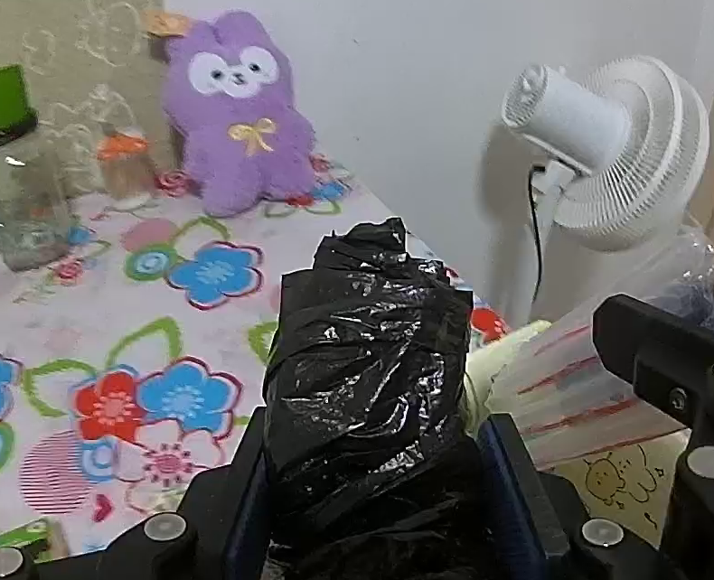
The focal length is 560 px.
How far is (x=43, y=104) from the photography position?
51.7 centimetres

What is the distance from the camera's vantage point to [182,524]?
0.07 metres

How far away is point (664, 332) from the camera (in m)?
0.10

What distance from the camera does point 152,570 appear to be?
0.06 meters

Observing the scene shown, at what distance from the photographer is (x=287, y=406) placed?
0.316 feet

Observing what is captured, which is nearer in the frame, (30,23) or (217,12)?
(30,23)

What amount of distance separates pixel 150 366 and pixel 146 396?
0.094ft

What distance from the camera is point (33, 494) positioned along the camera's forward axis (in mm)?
282

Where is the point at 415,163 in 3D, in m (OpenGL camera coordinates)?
(0.083, 0.183, -0.785)

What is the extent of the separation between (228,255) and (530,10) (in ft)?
1.89

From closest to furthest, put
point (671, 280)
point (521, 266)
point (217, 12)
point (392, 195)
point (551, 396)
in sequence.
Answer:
point (671, 280) → point (551, 396) → point (217, 12) → point (392, 195) → point (521, 266)

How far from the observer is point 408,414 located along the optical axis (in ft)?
0.32

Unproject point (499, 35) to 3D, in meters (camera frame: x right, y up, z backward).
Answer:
(0.202, 0.365, -0.722)

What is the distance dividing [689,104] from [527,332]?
54.1 cm

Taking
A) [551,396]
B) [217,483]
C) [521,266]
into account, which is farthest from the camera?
[521,266]

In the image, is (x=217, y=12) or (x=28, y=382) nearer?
(x=28, y=382)

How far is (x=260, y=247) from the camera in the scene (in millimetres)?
485

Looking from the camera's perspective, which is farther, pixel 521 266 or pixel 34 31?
pixel 521 266

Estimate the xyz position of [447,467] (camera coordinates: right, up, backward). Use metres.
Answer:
(0.016, -0.032, -0.095)

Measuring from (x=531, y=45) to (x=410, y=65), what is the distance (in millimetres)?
214

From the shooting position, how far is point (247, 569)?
7.5 centimetres

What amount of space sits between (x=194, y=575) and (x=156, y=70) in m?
0.60

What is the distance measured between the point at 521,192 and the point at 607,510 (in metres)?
0.75
